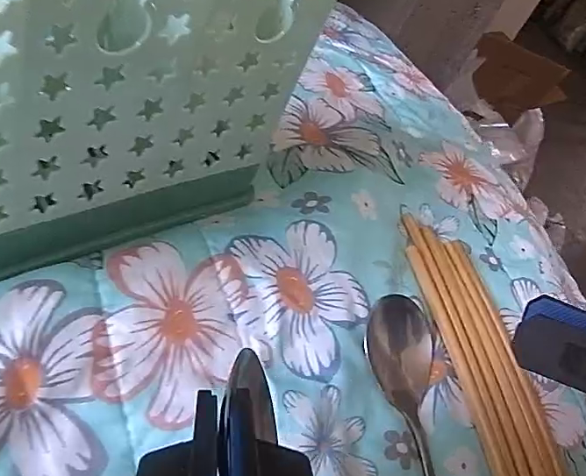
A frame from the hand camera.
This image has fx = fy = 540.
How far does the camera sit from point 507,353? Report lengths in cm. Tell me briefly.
Roughly 25.8 cm.
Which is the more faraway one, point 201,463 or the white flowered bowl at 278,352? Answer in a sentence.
I can't find the white flowered bowl in this picture.
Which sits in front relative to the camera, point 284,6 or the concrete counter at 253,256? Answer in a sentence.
I can't find the concrete counter in this picture.
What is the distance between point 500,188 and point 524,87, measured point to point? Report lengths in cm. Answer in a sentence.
It comes to 86.9 cm.
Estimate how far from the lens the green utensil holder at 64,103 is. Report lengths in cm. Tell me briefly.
Maybe 14.8 cm.
